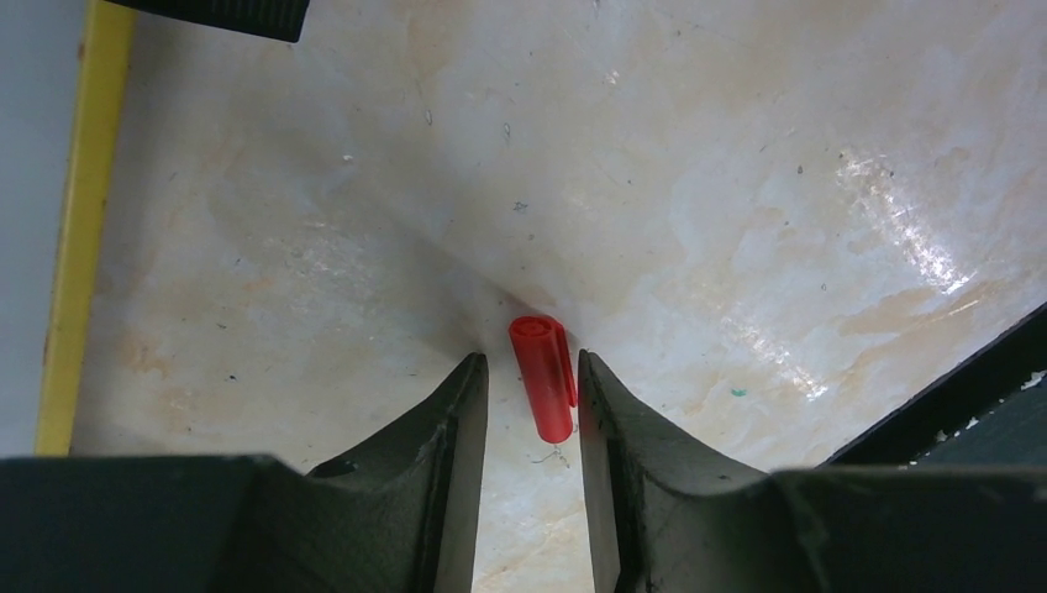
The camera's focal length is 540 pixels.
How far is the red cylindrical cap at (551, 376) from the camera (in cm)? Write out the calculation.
True size: about 1.4 cm
Edges: (525, 384), (572, 370)
Size in pixels = sqrt((572 - 525)^2 + (384 - 370)^2) = 49 px
Distance = focal length * true size / size in pixels = 540 * 1.4 / 49 = 15.4 cm
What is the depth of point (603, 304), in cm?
14.9
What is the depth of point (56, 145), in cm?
11.0
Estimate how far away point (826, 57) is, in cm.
12.1
